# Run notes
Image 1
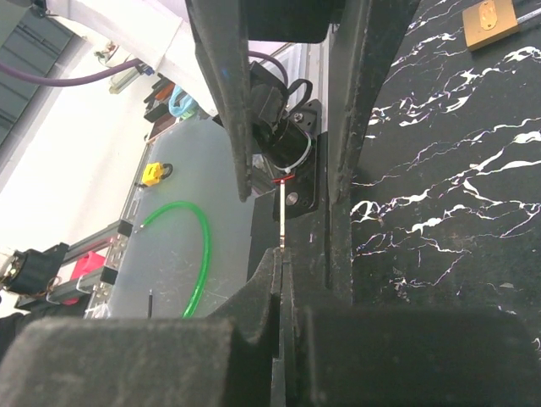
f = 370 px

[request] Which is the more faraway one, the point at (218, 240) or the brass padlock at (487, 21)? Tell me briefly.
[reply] The point at (218, 240) is the farther one.
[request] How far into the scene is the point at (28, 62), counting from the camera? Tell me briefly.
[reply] It's 2.220 m away.
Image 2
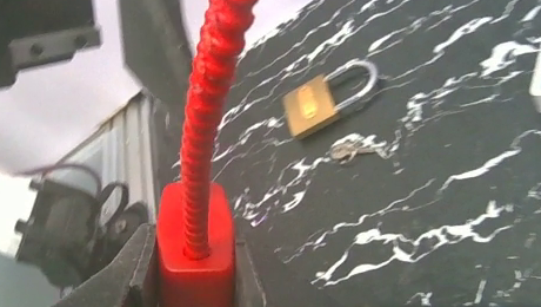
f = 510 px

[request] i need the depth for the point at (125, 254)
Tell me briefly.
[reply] It's 0.110 m away.
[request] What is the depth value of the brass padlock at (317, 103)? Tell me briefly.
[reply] I'd say 0.532 m.
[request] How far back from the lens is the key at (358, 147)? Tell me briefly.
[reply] Approximately 0.491 m.
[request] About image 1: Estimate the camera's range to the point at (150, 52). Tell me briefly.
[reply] It's 0.387 m away.
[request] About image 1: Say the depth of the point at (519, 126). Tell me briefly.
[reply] 0.328 m.
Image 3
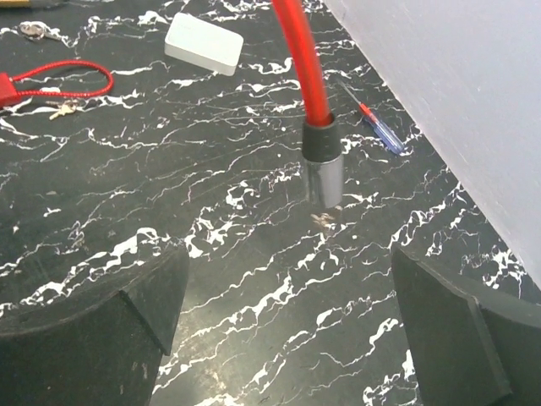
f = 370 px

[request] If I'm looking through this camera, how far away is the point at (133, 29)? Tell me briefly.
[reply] I'd say 0.542 m.
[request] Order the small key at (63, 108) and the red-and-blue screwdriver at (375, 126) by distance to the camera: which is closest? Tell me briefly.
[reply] The nearer one is the small key.
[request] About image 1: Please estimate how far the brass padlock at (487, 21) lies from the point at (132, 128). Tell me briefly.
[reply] Roughly 1.090 m in a straight line.
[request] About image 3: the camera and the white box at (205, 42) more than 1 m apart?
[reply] No.
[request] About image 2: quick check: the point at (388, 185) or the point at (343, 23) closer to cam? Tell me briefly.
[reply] I'd say the point at (388, 185).
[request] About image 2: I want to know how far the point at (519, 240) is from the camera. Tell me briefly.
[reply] Around 0.368 m.
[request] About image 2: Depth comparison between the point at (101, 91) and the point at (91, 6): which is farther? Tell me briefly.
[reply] The point at (101, 91) is further.
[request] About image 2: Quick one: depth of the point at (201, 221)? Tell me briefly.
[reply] It's about 0.106 m away.
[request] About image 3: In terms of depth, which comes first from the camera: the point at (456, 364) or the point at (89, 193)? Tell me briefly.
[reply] The point at (456, 364) is nearer.
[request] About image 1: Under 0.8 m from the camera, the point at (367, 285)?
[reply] Yes.
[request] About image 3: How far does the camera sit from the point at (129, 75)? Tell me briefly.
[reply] Looks like 0.505 m.
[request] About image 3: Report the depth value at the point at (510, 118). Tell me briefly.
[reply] The point at (510, 118) sits about 0.521 m away.
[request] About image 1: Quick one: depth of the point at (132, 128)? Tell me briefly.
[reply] Around 1.230 m.
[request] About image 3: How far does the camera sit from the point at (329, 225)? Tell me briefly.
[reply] Roughly 0.498 m from the viewpoint.
